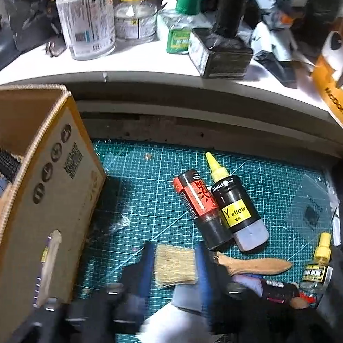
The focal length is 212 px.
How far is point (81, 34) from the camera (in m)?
0.131
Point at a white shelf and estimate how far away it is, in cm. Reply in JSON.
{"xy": [142, 64], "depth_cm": 16.2}
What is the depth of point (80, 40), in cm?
13.7
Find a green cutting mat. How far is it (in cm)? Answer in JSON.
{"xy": [272, 184], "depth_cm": 29.4}
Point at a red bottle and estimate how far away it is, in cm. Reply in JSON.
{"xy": [198, 205], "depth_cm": 23.9}
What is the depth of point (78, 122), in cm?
15.7
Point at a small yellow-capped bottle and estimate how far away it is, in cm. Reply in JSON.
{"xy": [318, 263], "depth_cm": 22.4}
